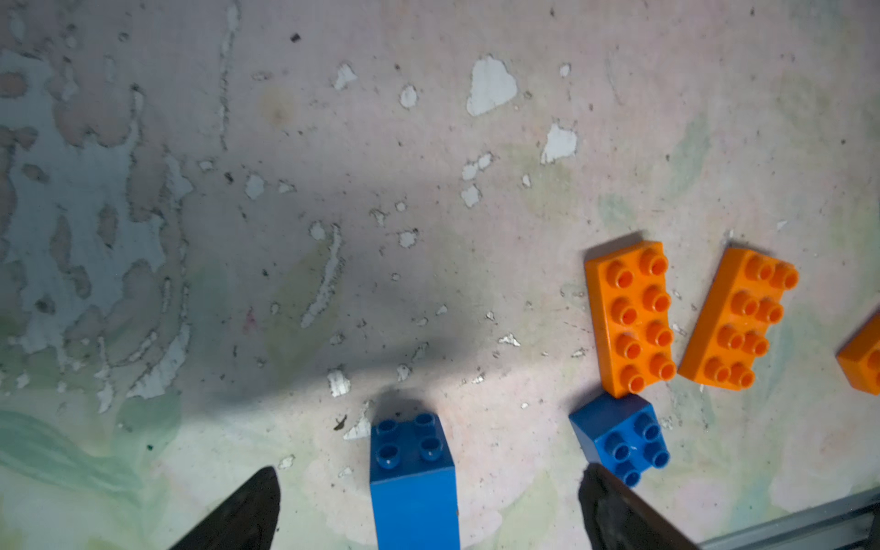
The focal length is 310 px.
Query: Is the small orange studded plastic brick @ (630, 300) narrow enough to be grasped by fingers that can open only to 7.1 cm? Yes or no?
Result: yes
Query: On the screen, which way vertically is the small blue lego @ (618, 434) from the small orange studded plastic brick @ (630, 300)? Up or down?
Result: down
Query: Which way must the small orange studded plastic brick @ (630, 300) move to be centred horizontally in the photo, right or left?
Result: left
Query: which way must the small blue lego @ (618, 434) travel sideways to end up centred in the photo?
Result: left
